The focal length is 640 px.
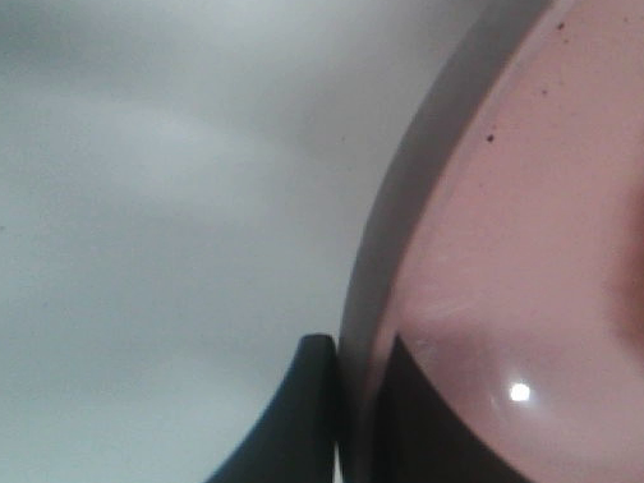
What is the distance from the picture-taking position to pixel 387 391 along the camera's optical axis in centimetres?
9.4

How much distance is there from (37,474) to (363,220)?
0.433ft

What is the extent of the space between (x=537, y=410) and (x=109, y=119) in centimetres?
12.3

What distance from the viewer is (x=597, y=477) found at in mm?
154

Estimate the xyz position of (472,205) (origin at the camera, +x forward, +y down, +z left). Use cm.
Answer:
(11.9, -0.7, -2.8)

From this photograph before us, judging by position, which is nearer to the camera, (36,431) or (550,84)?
(550,84)

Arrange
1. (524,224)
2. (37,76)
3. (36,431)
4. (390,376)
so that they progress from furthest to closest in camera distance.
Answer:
(36,431), (37,76), (524,224), (390,376)

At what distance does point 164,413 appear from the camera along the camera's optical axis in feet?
0.72

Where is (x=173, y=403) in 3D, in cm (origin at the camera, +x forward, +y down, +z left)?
(21.8, 5.4, 5.0)

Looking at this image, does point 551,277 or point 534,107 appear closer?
point 534,107

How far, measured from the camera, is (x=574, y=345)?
5.66 inches

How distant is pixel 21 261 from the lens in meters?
0.17

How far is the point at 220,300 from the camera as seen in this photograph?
0.20 m

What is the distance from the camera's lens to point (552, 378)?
0.14m

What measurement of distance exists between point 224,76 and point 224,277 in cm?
6.4

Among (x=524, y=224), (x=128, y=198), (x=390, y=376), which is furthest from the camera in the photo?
(x=128, y=198)

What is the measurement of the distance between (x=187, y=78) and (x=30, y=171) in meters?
0.04

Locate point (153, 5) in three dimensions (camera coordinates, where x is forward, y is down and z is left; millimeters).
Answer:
(149, -55, 39)

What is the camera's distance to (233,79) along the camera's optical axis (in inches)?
6.54

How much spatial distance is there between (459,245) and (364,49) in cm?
7.8

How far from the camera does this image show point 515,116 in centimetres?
11.4

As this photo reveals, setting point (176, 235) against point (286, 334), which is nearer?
point (176, 235)
